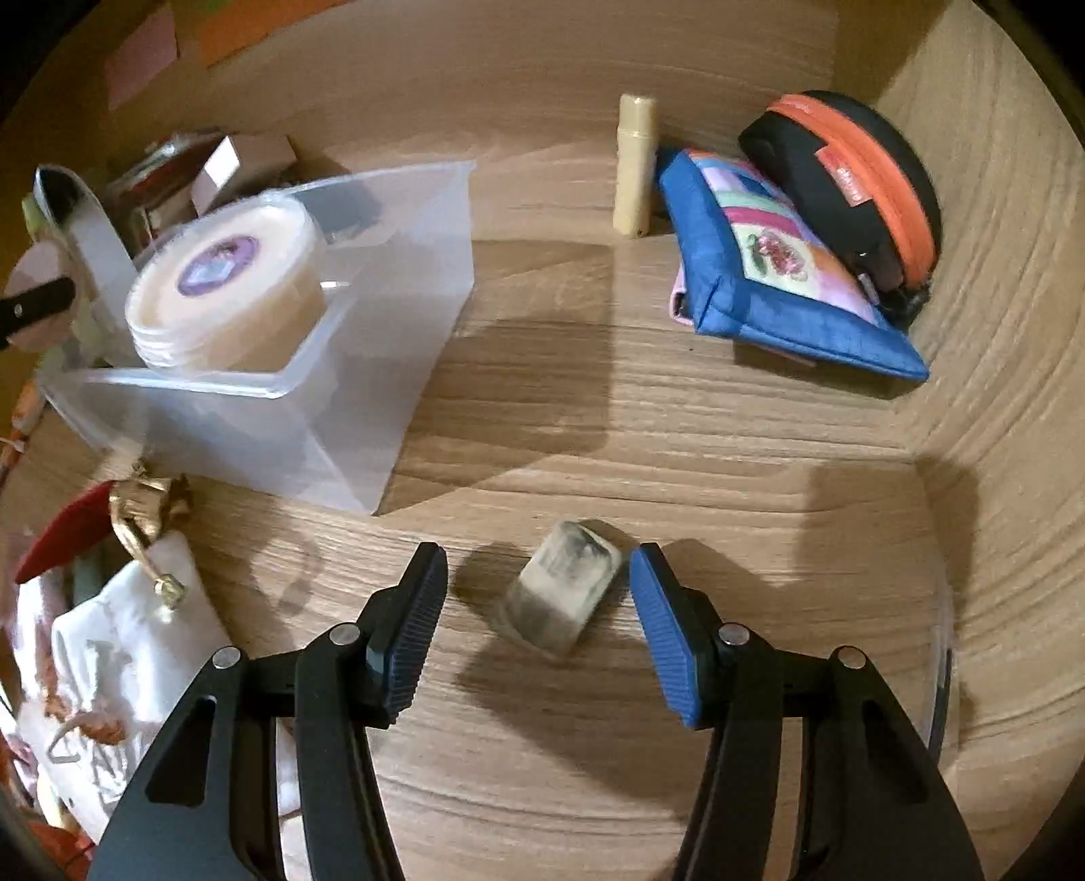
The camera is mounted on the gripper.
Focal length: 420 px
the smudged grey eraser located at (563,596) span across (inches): 1.0
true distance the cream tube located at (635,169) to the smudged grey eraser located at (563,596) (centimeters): 24.4
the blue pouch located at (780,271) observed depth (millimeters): 134
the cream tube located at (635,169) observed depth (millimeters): 213
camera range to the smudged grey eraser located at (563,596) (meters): 0.118
